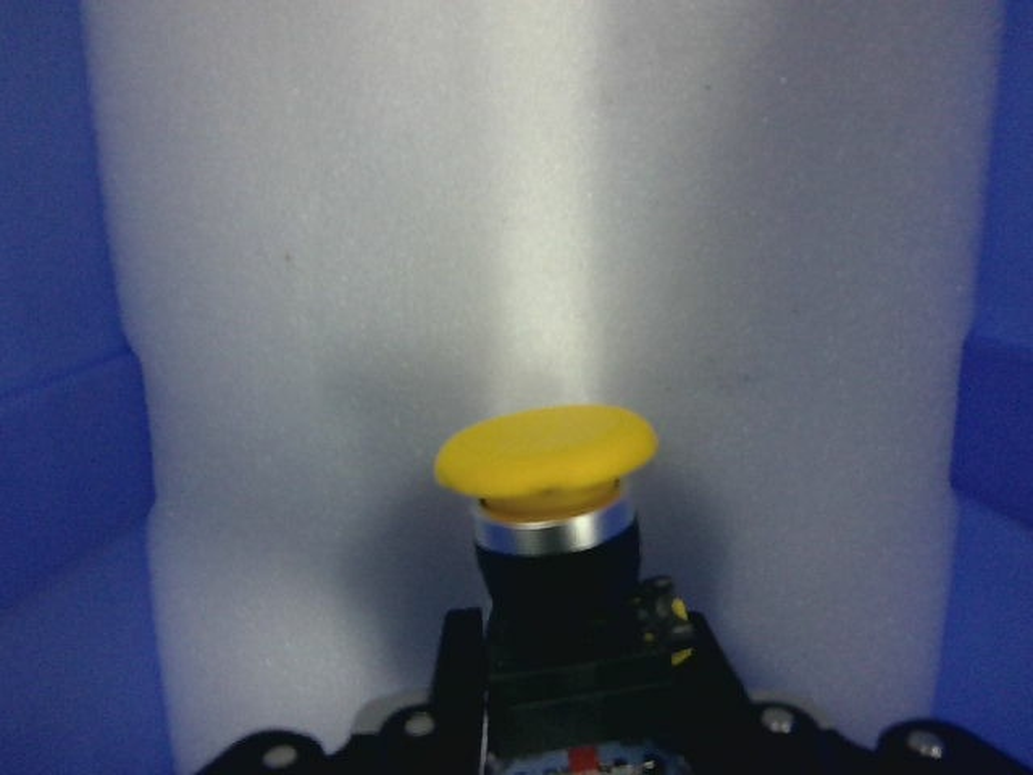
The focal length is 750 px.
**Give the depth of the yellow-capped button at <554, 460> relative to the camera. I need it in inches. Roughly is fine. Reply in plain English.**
That's 5 in.

